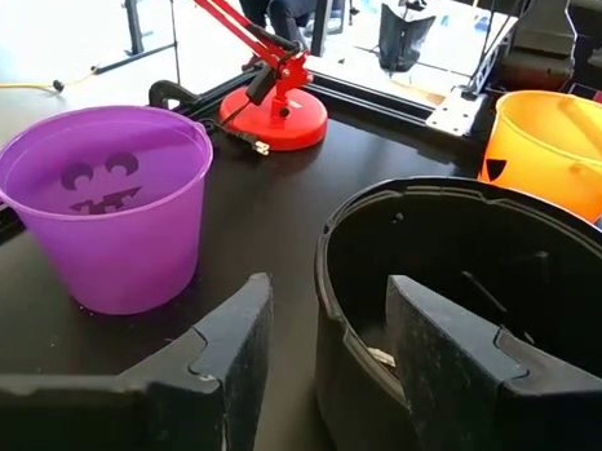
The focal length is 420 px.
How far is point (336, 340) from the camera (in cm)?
17.8
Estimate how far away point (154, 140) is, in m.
0.360
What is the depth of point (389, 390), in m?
0.159
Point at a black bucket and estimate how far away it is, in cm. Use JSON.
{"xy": [488, 244], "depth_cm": 27.8}
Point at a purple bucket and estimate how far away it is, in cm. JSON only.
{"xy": [98, 173], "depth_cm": 36.7}
